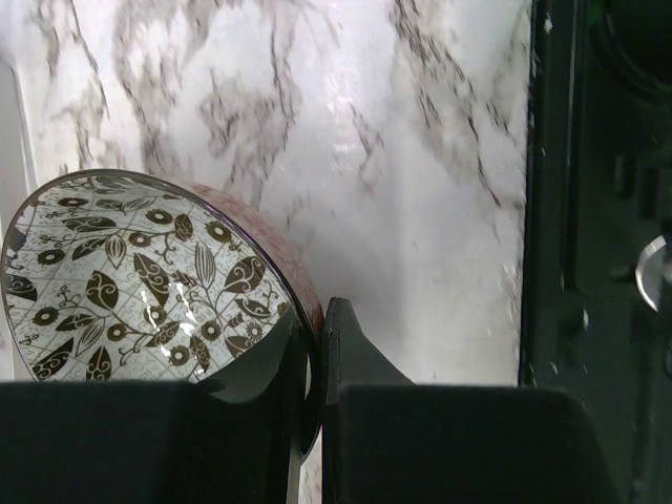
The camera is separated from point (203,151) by 18 centimeters.
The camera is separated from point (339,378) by 8 centimeters.
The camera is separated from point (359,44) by 16 centimeters.
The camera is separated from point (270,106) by 17 centimeters.
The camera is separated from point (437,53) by 15 centimeters.
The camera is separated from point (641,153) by 14 centimeters.
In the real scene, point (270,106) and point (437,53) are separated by 7 centimeters, point to point.
